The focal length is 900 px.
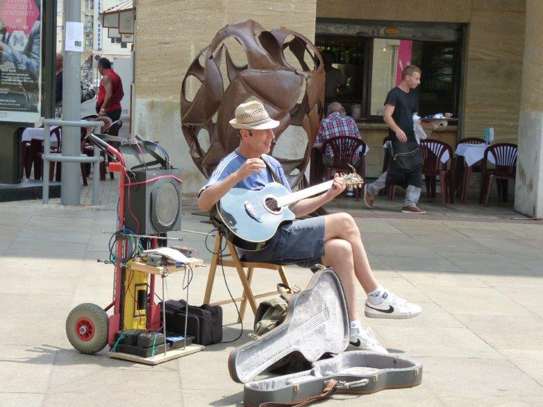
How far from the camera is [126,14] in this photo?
901 inches

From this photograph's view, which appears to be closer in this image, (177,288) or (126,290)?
(126,290)

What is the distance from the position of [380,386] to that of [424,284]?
271 centimetres

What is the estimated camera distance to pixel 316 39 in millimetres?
14212

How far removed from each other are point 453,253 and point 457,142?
17.0 ft

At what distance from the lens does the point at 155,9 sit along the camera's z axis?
10.6m

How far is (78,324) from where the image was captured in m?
4.79

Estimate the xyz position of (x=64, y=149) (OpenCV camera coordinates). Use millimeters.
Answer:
(-2304, -602, 10061)

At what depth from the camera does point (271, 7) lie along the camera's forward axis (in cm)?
1061

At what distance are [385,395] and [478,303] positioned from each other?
7.61ft

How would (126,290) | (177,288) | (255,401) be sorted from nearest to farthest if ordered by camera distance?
(255,401)
(126,290)
(177,288)

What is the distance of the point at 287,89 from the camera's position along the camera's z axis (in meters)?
8.84

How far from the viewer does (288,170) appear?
972 centimetres

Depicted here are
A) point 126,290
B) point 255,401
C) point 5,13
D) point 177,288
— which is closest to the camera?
point 255,401

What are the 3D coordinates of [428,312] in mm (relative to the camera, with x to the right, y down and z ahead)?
(1067, 743, 6161)

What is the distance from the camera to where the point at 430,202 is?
41.0 feet

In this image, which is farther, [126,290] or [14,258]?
[14,258]

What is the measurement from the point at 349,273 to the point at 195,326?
0.91 meters

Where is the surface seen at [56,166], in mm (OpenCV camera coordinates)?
(-2844, -487, 11976)

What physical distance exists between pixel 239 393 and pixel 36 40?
709 cm

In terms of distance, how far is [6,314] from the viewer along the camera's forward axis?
5522mm

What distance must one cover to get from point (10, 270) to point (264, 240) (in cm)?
259

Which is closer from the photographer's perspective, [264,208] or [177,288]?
[264,208]
